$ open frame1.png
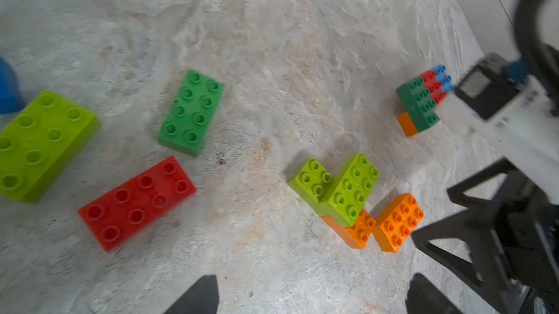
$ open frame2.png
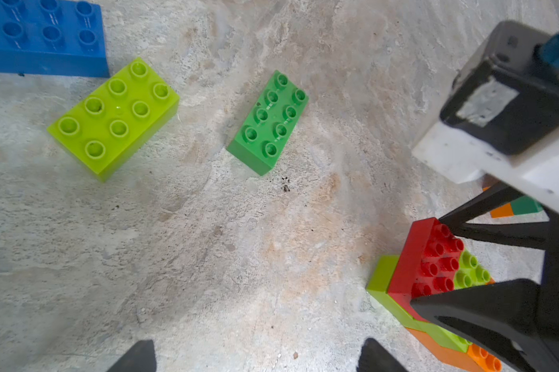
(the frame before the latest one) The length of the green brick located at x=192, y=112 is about 0.064m.
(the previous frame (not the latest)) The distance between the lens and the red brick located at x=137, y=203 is 0.167m.
